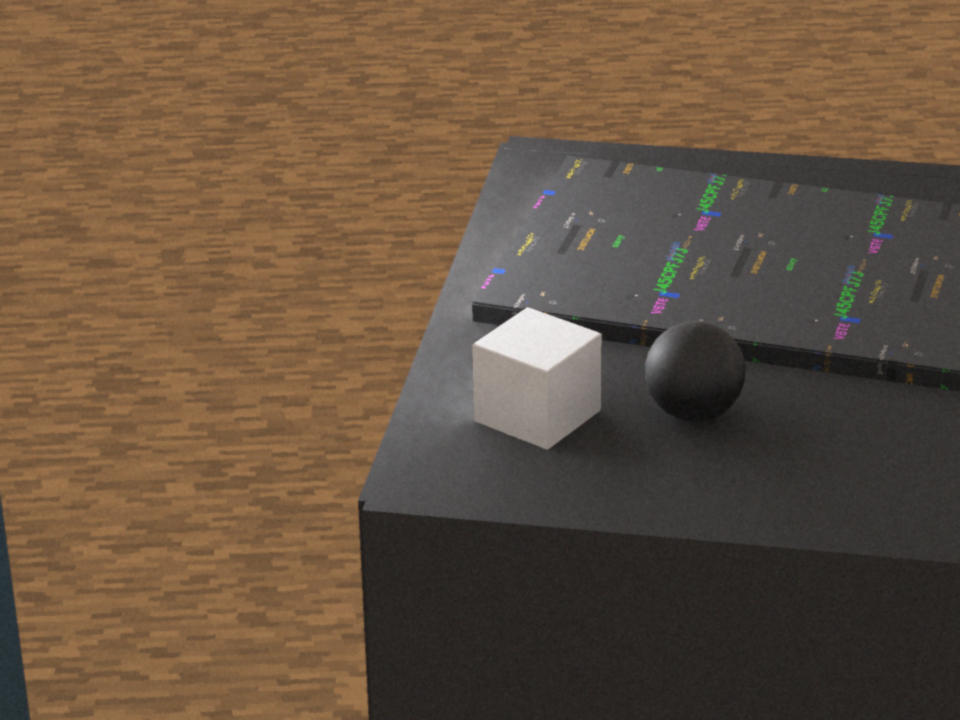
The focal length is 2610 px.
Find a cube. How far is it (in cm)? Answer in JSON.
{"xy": [537, 377], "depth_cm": 108.7}
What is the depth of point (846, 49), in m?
4.69
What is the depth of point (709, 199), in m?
1.28
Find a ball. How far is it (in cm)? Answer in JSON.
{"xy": [695, 371], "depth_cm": 109.2}
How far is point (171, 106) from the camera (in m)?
4.53
